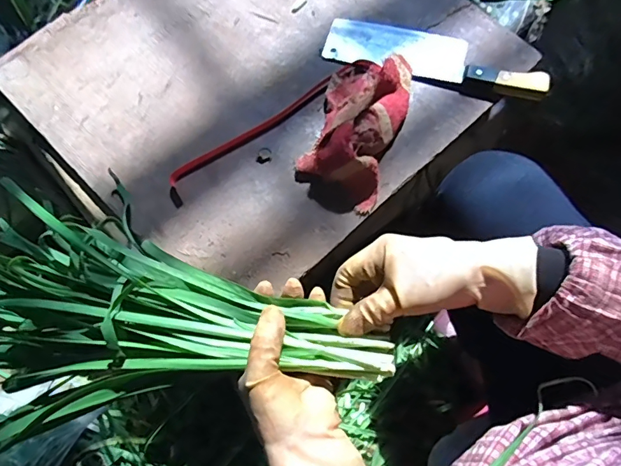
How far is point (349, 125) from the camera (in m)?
0.47
